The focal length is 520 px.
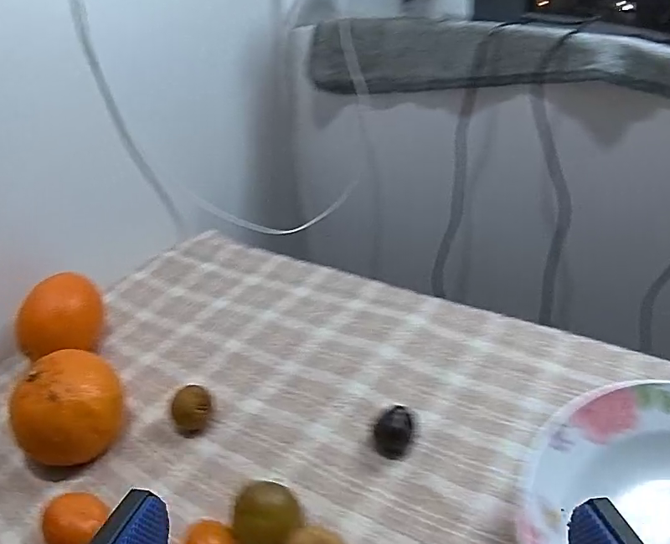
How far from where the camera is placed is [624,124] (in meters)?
0.40

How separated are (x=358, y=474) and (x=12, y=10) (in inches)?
15.90

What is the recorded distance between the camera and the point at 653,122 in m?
0.38

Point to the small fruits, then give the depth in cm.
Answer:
(267,518), 19.6 cm

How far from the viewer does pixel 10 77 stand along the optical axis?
31.6 centimetres

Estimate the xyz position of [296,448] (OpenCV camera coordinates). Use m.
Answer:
(-0.021, 0.091, 0.258)

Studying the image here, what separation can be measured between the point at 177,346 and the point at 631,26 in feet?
3.86

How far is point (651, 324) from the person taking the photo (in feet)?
1.50

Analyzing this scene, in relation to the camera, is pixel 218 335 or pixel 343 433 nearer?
pixel 343 433

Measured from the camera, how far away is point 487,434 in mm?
254

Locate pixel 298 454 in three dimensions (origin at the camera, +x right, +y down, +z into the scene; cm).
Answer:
(-1.9, 9.4, 25.4)

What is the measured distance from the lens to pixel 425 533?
0.21 m

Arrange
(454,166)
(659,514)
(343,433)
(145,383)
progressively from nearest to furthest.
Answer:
(659,514), (343,433), (145,383), (454,166)

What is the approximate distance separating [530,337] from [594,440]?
118mm

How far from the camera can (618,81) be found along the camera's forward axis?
371 millimetres

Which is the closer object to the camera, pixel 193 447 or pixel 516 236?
pixel 193 447

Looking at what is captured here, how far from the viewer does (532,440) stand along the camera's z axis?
24.7 cm

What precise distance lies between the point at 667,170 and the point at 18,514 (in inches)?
21.71
